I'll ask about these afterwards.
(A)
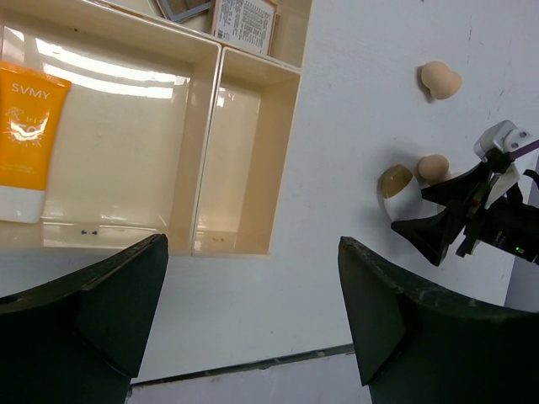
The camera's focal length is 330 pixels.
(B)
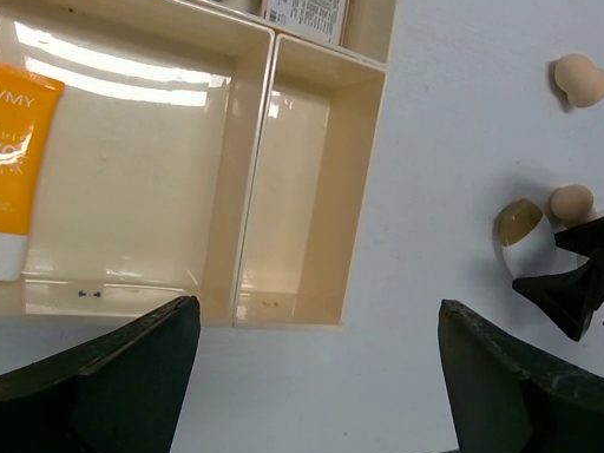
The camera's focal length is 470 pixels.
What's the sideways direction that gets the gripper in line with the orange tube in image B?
Left.
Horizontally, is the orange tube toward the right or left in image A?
Left.
